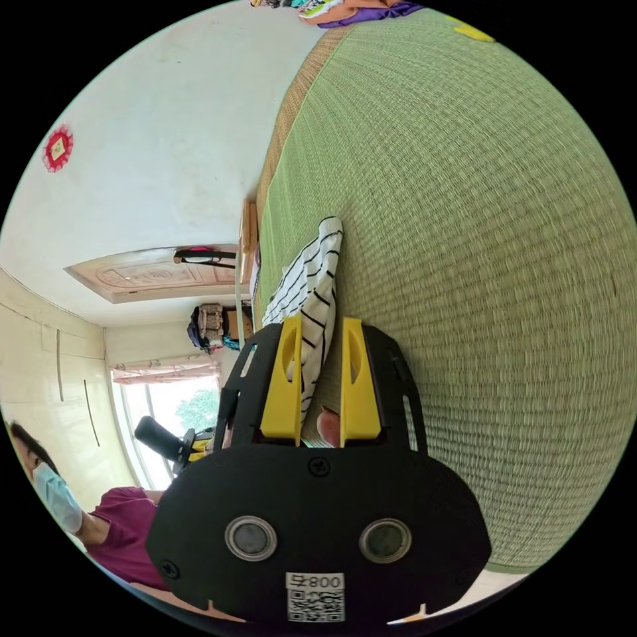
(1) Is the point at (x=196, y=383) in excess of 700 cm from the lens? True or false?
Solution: False.
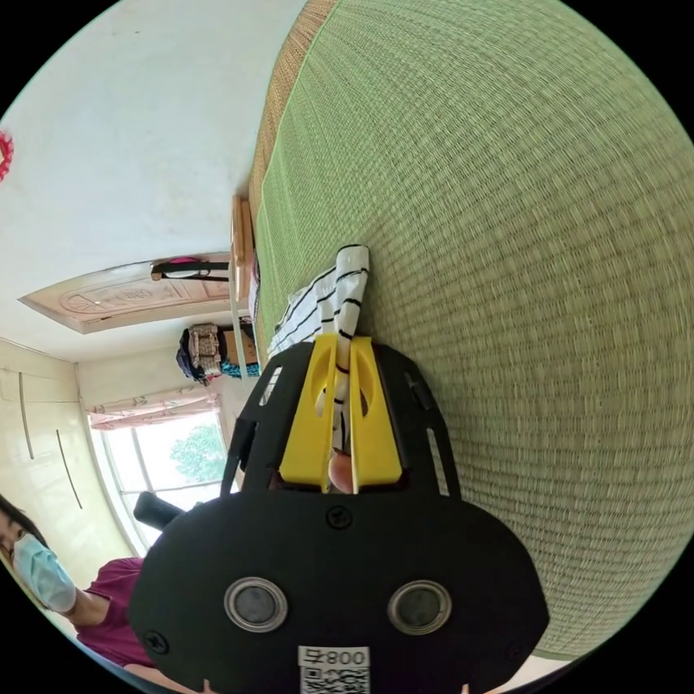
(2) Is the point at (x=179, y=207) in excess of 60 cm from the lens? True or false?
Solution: True.
